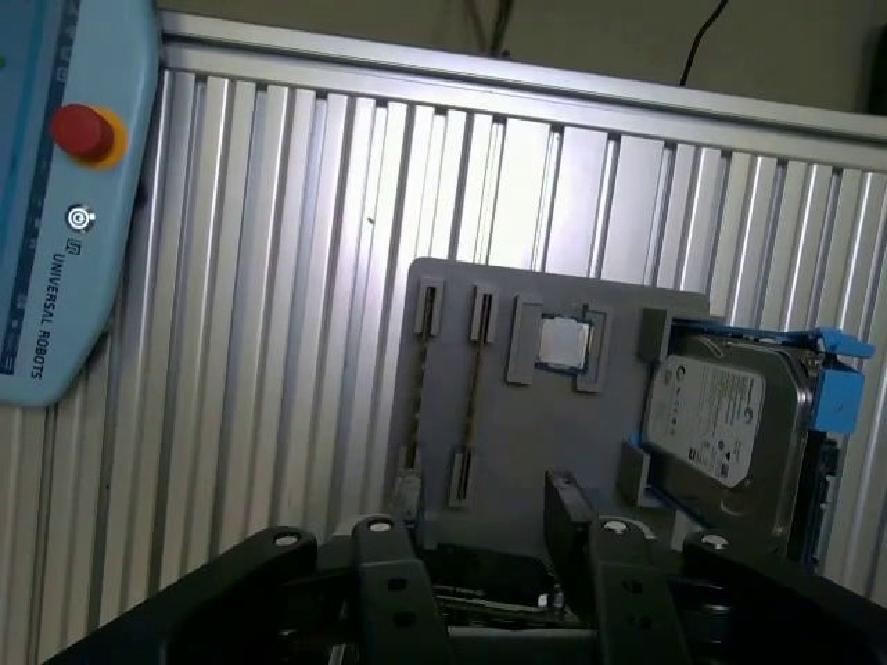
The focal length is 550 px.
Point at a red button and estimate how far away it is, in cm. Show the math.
Position in the image: (81, 132)
Endpoints: (67, 153), (98, 112)
Span in the image = sqrt((98 - 67)^2 + (153 - 112)^2) = 51 px
Real span ≈ 3.0 cm
Depth = focal length * real span / span in the image = 550 * 3.0 / 51 = 32.4 cm
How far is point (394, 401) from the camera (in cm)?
37.3
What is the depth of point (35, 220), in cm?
33.5
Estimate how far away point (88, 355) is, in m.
0.371
